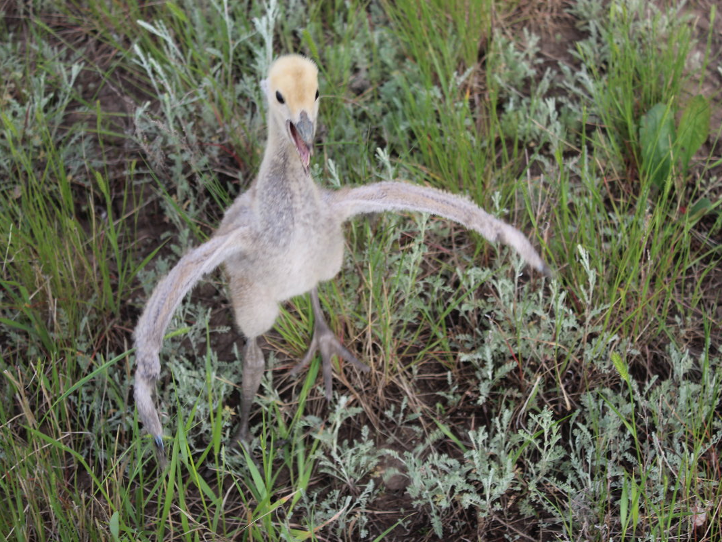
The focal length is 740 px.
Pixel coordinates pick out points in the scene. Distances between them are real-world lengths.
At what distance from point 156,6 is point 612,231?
259cm

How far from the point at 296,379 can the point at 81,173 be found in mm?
1548

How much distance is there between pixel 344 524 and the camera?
8.36 feet

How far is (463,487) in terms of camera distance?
2543 millimetres

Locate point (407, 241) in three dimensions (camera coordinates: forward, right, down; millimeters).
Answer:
(3242, 202, -129)

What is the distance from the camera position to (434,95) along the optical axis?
340 centimetres

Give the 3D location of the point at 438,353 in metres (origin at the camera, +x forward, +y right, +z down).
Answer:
(3.03, 0.32, 0.34)

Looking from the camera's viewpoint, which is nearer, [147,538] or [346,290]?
[147,538]

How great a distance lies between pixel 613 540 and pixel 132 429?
5.71 ft

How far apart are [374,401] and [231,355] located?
2.14 ft

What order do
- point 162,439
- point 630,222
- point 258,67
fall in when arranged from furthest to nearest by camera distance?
point 258,67
point 630,222
point 162,439

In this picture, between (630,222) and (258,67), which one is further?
(258,67)

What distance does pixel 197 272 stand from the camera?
7.57ft

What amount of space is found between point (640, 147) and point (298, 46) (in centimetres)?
177

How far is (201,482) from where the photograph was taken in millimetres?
2391

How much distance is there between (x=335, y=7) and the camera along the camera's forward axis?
3.82 meters

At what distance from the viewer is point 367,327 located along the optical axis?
2932mm

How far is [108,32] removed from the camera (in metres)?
3.91

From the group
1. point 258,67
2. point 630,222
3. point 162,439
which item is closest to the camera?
point 162,439

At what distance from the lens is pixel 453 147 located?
3233 millimetres

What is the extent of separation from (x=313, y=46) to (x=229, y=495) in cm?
182

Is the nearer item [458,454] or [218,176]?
[458,454]

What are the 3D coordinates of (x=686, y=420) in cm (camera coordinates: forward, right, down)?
(254, 111, 51)
